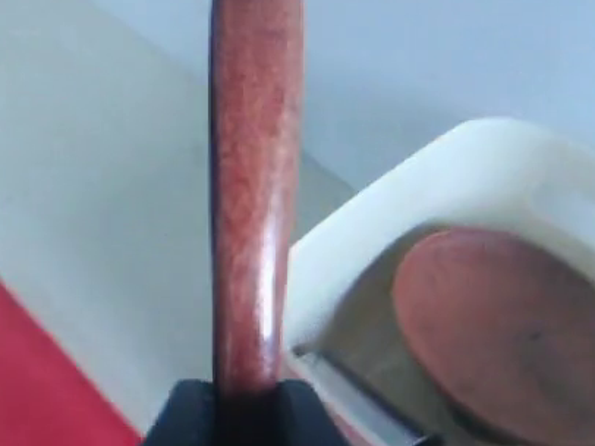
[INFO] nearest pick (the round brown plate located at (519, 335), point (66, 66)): The round brown plate located at (519, 335)
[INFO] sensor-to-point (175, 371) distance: 450 millimeters
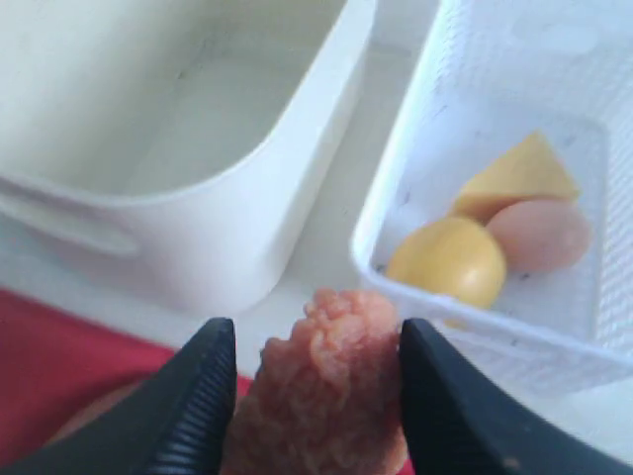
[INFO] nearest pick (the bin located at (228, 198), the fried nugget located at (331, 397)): The fried nugget
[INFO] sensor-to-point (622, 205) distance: 294 millimeters
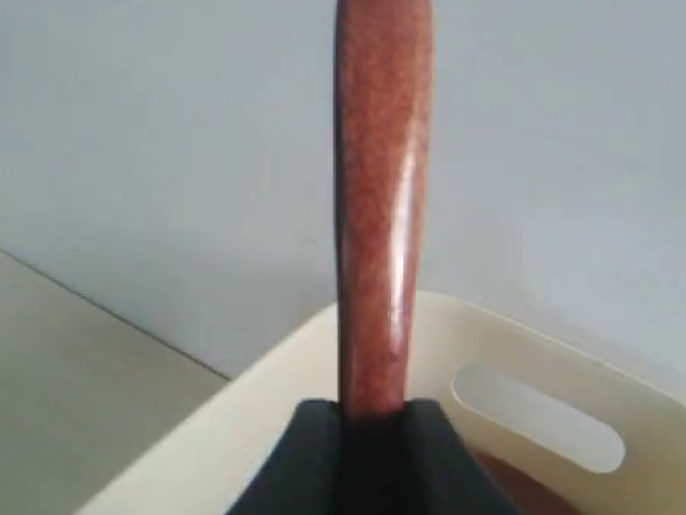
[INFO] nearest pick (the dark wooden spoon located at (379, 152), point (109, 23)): The dark wooden spoon located at (379, 152)
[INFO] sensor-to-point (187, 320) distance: 463 millimeters
